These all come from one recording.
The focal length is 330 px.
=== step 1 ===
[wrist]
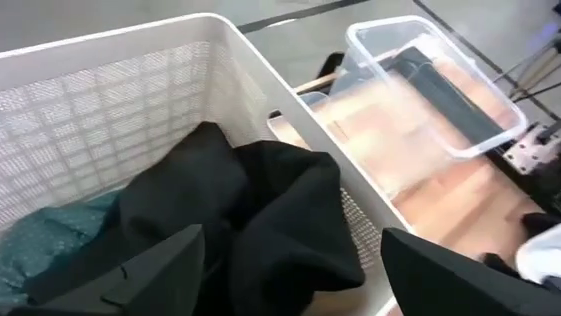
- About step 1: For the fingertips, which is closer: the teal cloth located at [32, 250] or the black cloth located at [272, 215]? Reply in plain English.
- the black cloth
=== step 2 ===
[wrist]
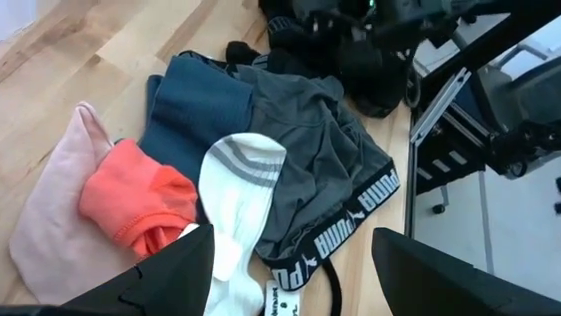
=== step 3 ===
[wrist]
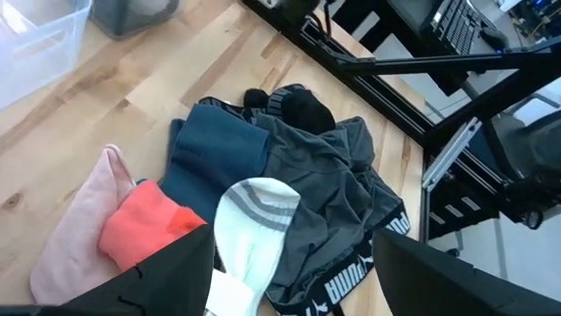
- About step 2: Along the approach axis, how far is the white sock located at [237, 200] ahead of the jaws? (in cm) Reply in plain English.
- 20.1 cm ahead.
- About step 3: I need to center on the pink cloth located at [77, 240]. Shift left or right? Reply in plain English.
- Looks like left.
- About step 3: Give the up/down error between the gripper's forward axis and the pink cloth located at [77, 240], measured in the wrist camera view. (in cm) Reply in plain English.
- Target offset 7.7 cm down.
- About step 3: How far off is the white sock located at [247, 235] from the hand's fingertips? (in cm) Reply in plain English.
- 22.8 cm, roughly.
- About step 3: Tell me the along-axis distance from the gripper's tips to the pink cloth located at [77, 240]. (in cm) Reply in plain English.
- 13.3 cm from the fingertips.
